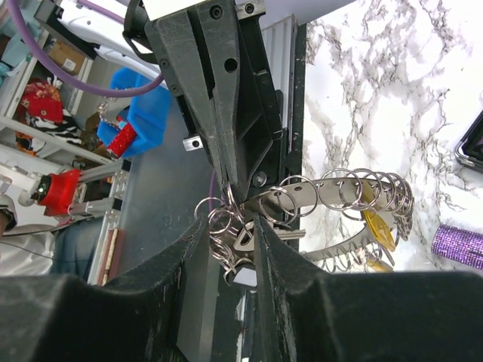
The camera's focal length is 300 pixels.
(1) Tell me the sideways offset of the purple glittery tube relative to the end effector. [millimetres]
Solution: The side-to-side move that centers the gripper on the purple glittery tube is 237 mm to the right.
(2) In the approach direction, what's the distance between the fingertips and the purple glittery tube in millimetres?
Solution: The fingertips would come level with the purple glittery tube after a forward move of 70 mm.
